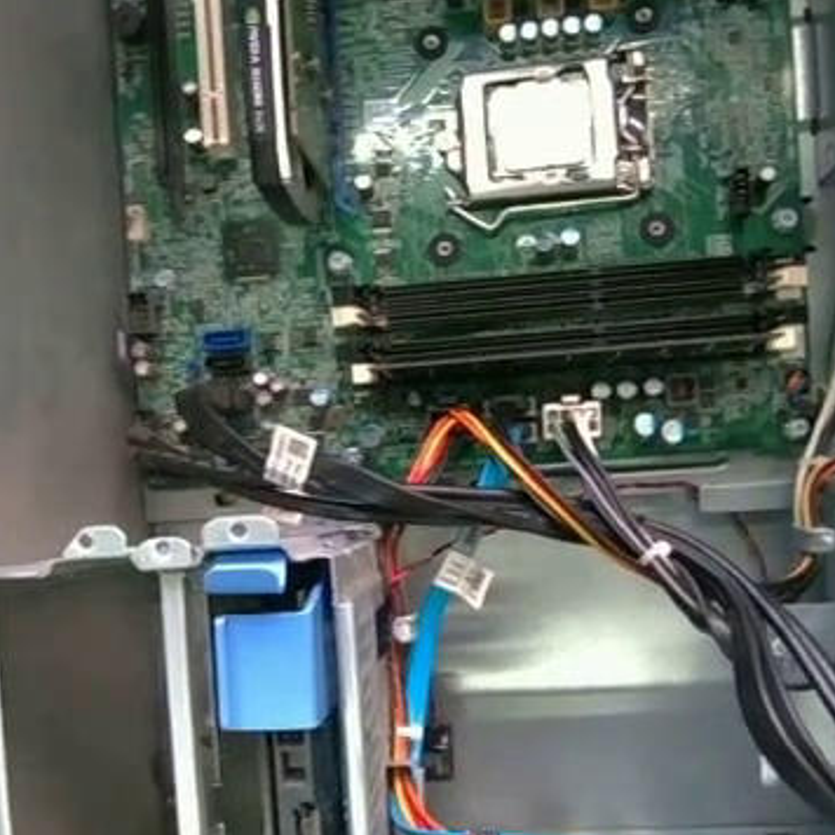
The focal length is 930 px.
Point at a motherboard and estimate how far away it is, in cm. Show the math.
Position in the image: (496, 186)
Opposite edges: (125, 215), (805, 215)
Span in pixels = 805 - 125 = 680 px
Real span ~ 24.7 cm
Depth = focal length * real span / span in pixels = 930 * 24.7 / 680 = 33.8 cm
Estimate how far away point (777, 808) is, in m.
0.348
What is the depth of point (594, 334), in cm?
32.4
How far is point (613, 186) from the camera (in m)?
0.325
